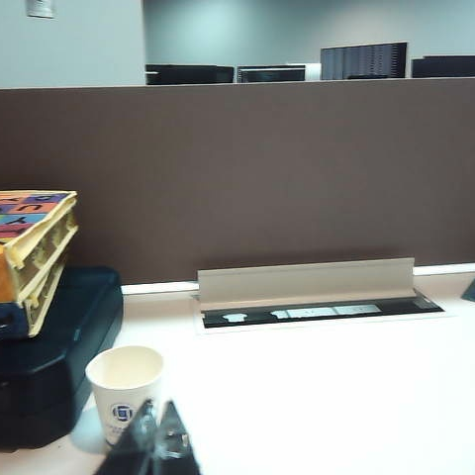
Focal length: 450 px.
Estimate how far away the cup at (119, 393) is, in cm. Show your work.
True span ~ 6.3 cm
Endpoints: (95, 401), (161, 382)
Span in the image = sqrt((161 - 95)**2 + (401 - 382)**2) = 69 px
Depth = focal length * true span / span in the image = 450 * 6.3 / 69 = 41.1 cm
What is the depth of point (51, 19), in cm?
197.4
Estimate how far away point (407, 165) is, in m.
0.750
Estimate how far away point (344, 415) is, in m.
0.480
